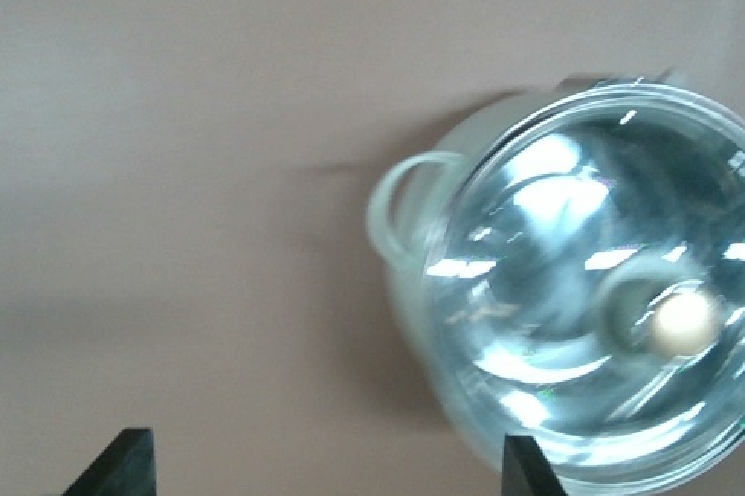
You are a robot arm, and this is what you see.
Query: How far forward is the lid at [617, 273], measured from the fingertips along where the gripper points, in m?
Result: roughly 0.191 m
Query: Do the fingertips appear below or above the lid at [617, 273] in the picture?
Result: below
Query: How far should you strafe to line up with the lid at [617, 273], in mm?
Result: right by 160 mm
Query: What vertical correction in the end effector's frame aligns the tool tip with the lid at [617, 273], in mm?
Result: up by 26 mm
